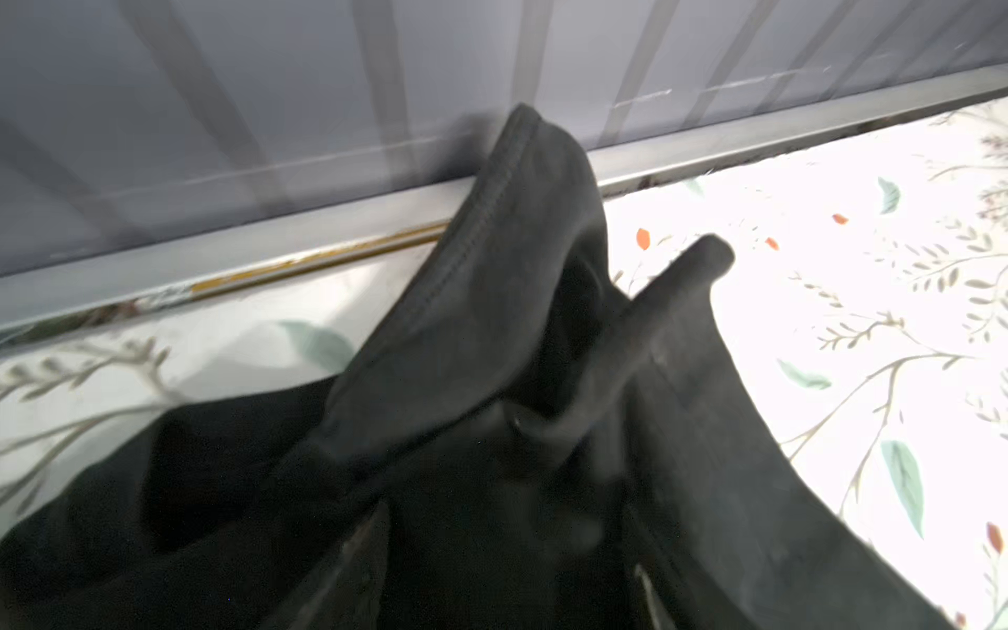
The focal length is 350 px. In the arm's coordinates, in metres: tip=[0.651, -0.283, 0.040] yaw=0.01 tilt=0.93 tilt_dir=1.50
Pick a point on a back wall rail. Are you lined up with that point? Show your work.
Back wall rail: pixel (273, 240)
Spot straight below the gripper: (496, 518)
Error right in the image ≈ -0.093 m
Error up in the image ≈ 0.097 m
Image right, in the arm's axes = (cos(yaw), sin(yaw)) = (cos(0.01), sin(0.01)) = (1.000, 0.010)
Image up, in the arm's axes = (-sin(yaw), cos(yaw)) = (-0.010, 1.000)
Move = error right * image right + error up * image up = -0.093 * (1.000, 0.010) + 0.097 * (-0.010, 1.000) = (-0.094, 0.096) m
Goal = tip + move = (0.651, -0.283) + (-0.094, 0.096) = (0.557, -0.187) m
Length of the move = sqrt((-0.094)^2 + 0.096^2) = 0.134 m
Lined up (within 0.02 m)? 0.134 >= 0.02, so no
